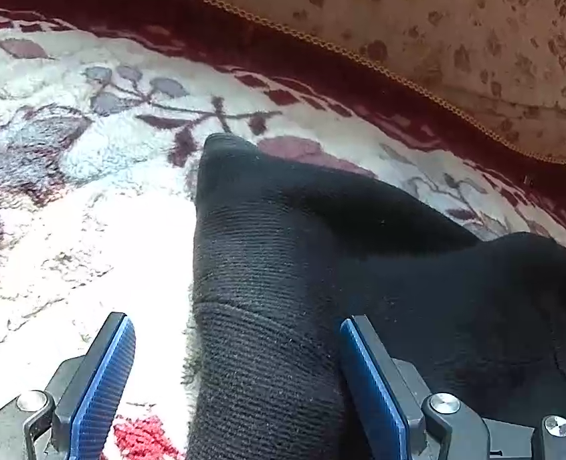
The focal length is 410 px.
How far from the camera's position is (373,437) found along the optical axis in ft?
0.293

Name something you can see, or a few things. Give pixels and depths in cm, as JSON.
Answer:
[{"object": "pants", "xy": [308, 323], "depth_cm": 13.5}]

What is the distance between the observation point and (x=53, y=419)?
2.70 inches

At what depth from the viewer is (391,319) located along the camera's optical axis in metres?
0.154

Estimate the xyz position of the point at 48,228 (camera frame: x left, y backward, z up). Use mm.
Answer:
(107, -167, 1)

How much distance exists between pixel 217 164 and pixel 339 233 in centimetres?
6.4

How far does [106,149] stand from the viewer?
21.2 cm

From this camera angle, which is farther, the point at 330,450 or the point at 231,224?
the point at 231,224

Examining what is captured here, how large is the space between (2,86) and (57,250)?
0.481 ft

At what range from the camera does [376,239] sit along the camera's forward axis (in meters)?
0.179

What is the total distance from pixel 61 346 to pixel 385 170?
0.865 ft

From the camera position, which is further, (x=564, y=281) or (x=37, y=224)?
(x=564, y=281)

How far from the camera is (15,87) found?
21.9 cm

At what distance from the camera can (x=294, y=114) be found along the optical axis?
326mm

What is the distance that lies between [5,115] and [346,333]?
22.4cm

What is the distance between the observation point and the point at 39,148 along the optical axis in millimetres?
192

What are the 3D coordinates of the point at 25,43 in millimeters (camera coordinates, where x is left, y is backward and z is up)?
(207, -265, 155)
